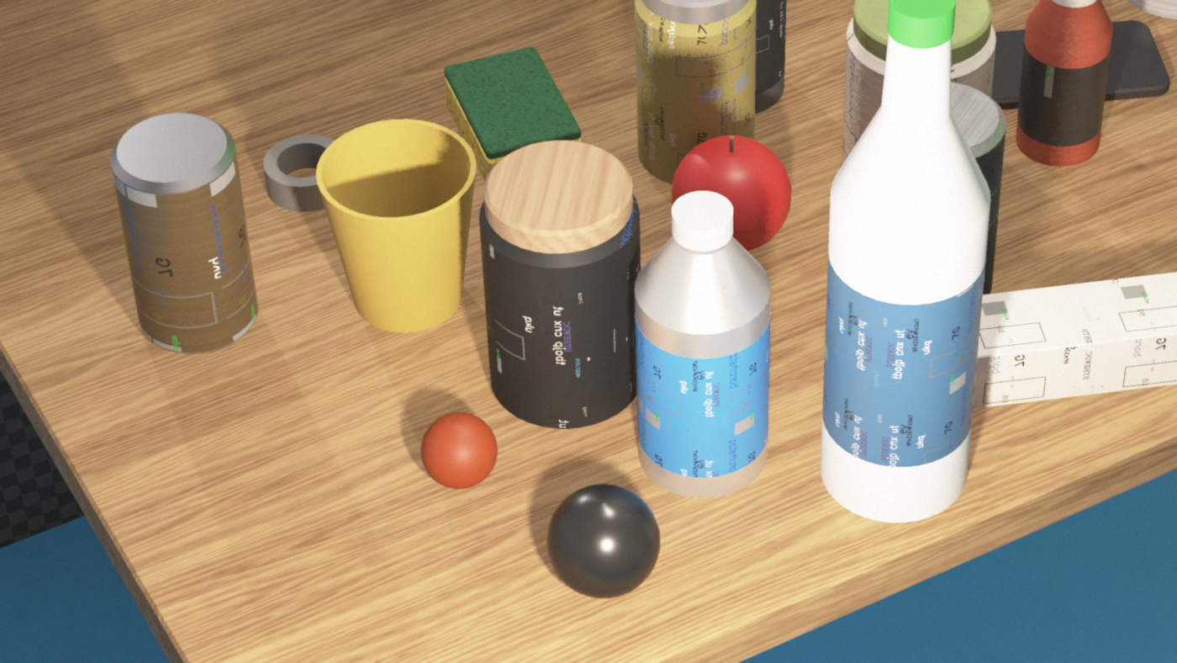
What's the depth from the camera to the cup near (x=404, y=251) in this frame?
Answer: 155 cm.
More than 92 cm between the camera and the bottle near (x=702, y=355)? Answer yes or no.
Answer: Yes.
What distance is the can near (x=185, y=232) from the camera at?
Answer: 153 cm.
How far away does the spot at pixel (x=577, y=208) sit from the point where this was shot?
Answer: 146 cm.
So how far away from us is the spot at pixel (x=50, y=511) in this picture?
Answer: 265 cm.
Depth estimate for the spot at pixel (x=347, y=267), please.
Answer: 158 cm.
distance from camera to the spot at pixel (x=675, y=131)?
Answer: 165 cm.
